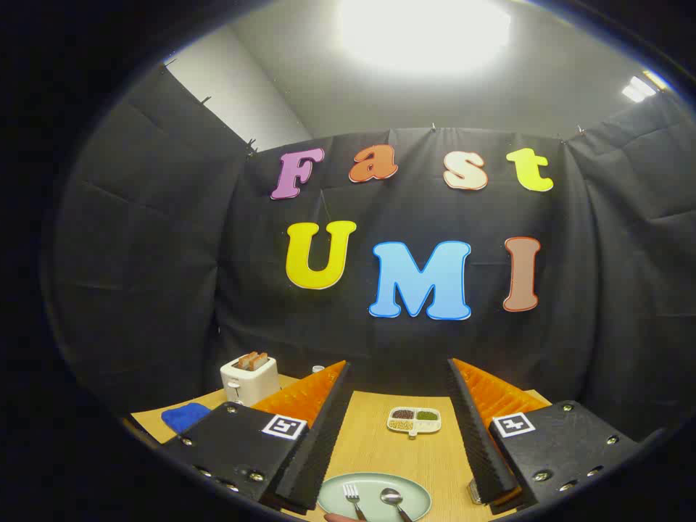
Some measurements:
Of the two, the divided dish near column 415, row 419 and the spot at pixel column 391, row 101, the one nearest the camera is the divided dish near column 415, row 419.
Looking at the wooden table near column 389, row 446 and the spot at pixel column 504, row 231, the one further back is the spot at pixel column 504, row 231.
The camera sees the spot at pixel column 486, row 353 at a depth of 0.655 meters.
The picture puts the spot at pixel column 405, row 94 at a depth of 1.292 meters.
A string stretched from the divided dish near column 415, row 419 to the toaster near column 249, row 378 would measure 0.499 meters.
